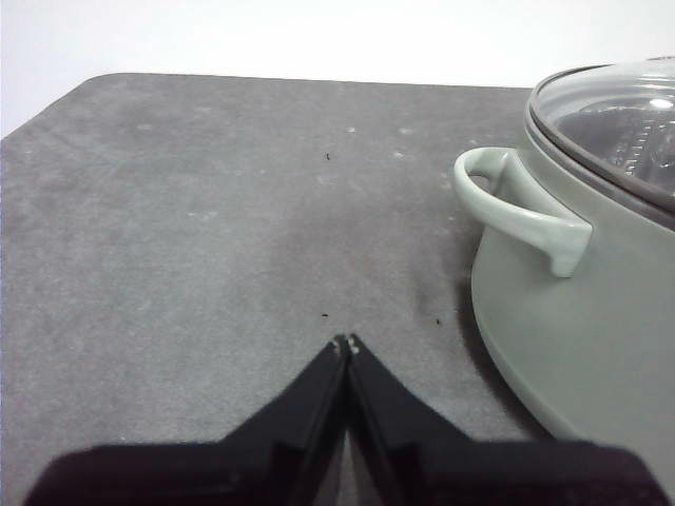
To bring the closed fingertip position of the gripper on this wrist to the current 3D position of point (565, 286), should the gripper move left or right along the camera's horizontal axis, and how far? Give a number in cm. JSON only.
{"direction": "right", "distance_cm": 8.8}

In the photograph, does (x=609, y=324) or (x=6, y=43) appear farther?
(x=6, y=43)

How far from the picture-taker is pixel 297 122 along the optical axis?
581mm

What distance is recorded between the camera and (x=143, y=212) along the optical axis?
0.40 m

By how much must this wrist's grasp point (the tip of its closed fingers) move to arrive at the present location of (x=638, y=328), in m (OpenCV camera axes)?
(0.103, -0.001, 0.037)

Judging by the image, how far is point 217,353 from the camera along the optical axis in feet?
0.91

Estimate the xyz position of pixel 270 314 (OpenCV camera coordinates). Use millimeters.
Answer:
(-48, 39, 306)

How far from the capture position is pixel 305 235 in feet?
1.25

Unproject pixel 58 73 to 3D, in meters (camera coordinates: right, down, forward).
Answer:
(-0.425, -0.268, 0.712)

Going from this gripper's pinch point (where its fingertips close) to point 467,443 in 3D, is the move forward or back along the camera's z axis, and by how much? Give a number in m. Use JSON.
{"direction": "back", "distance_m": 0.075}

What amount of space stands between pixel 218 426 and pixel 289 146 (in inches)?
13.77

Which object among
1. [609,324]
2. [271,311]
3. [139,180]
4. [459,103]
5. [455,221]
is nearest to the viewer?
[609,324]

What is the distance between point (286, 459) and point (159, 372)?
8.92 inches

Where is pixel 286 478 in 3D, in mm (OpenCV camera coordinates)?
(-8, 29, 63)

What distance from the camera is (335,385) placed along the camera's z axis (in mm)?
103

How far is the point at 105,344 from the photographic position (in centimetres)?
28.0

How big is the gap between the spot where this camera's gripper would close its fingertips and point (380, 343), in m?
0.16

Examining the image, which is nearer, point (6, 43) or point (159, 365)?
point (159, 365)

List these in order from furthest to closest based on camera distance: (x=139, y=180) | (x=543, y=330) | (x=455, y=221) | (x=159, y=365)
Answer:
(x=139, y=180), (x=455, y=221), (x=159, y=365), (x=543, y=330)

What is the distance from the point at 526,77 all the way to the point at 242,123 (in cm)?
44.9

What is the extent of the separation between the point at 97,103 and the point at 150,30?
15.3 cm

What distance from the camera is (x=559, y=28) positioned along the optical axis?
697mm

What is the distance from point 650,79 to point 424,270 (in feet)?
0.60

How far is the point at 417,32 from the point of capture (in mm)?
696

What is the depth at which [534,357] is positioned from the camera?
0.714 feet

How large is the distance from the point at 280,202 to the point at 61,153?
243 millimetres

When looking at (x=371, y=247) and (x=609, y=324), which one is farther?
(x=371, y=247)
